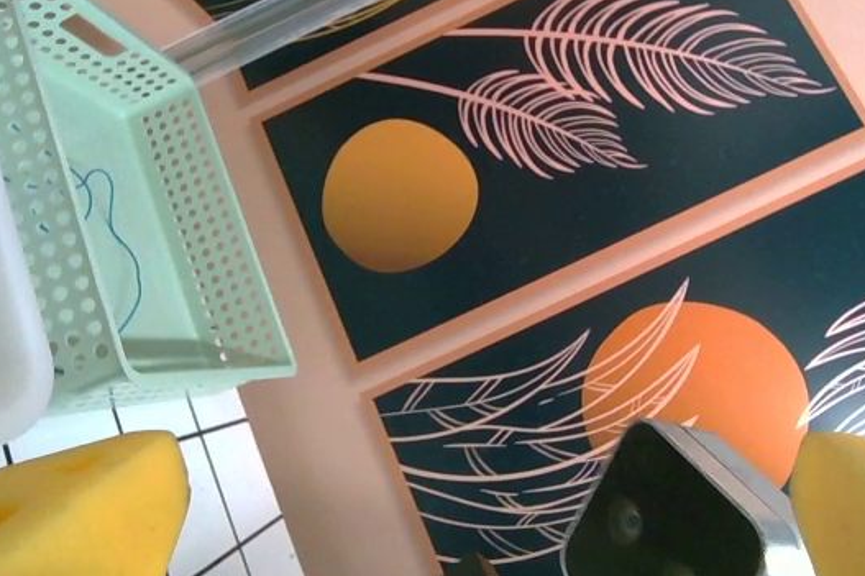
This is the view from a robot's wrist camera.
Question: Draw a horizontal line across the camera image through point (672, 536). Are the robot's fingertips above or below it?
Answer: above

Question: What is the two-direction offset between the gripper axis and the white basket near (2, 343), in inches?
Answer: left 8.1 inches, down 3.8 inches

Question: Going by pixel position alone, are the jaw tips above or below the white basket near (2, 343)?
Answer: below

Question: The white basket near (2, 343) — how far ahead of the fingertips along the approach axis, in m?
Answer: 0.154 meters

